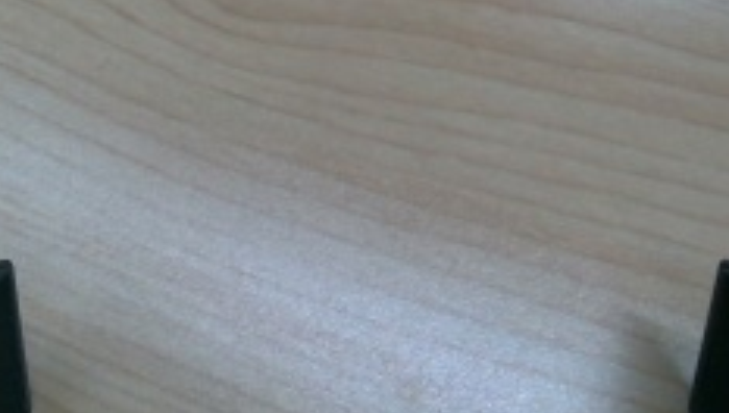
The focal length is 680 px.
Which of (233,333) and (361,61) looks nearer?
(233,333)

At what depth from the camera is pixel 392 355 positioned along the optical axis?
100 mm

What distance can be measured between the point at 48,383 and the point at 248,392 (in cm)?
2.9

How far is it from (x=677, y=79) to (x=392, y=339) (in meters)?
0.071

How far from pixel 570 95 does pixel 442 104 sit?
23 mm

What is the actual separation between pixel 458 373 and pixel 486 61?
0.188ft

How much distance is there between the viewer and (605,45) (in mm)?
130

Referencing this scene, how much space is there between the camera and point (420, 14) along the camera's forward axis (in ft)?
0.426

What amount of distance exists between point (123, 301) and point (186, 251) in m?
0.012

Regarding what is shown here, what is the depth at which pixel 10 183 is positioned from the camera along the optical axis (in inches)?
4.24

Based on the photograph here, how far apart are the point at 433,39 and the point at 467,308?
0.168ft

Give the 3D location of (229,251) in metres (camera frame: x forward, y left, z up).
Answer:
(0.105, 0.021, -0.007)

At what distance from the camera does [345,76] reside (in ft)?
0.401

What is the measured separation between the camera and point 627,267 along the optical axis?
4.34 inches

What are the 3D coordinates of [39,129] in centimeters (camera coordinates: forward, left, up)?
(11.2, 5.6, 1.3)

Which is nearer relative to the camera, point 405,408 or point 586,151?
point 405,408

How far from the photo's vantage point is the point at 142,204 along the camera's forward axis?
108 millimetres

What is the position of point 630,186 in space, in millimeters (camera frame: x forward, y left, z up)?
(117, -43, 3)

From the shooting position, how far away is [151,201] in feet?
0.355

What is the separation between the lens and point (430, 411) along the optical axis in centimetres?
9.7

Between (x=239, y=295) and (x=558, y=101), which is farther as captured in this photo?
(x=558, y=101)
